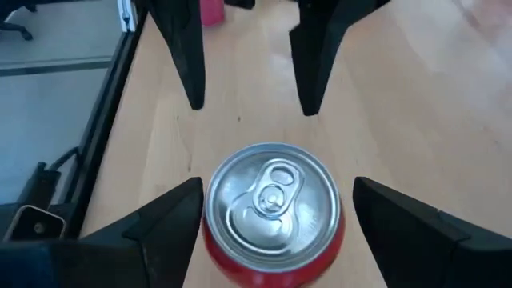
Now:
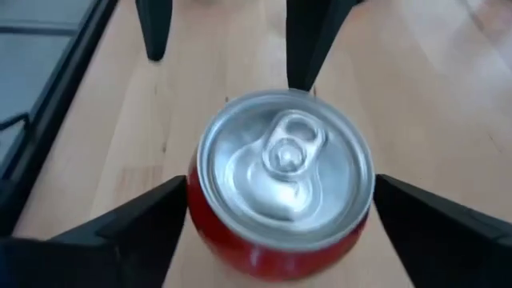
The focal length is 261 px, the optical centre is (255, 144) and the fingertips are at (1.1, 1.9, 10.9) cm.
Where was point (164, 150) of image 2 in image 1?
[189, 169]
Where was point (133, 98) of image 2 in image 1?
[159, 126]
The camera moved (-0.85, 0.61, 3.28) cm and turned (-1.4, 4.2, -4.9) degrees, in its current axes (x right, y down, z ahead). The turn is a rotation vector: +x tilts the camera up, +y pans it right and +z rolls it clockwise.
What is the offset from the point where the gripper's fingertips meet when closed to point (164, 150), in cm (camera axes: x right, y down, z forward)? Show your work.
In image 1: (189, 169)
Lens distortion: small
Without the rotation = (189, 169) rotated by (1.4, -4.2, 4.9) degrees = (167, 156)
Parallax in y = 156 - 150 = 6 px, too small to triangulate
Depth ≈ 21.8 cm
Right of the camera = (x - centre x) × depth / focal length = (164 - 255) × 21.8 / 261 = -7.6 cm
Down from the camera = (y - centre y) × depth / focal length = (150 - 144) × 21.8 / 261 = 0.5 cm
From the fingertips = (right, down, depth) - fingertips = (-7.6, 0.5, 21.8) - (1.1, 1.9, 10.9) = (-8.7, -1.4, 10.9) cm
Between the fingers? no
